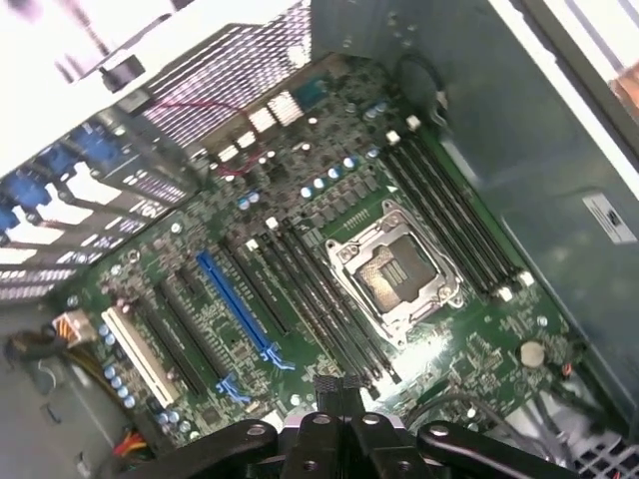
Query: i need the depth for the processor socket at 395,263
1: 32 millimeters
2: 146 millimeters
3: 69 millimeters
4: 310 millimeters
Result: 4
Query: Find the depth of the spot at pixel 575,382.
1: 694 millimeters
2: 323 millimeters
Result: 2
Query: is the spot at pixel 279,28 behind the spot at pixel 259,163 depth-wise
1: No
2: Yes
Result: 1
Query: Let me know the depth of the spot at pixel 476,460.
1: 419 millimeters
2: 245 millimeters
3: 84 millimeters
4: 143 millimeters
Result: 3
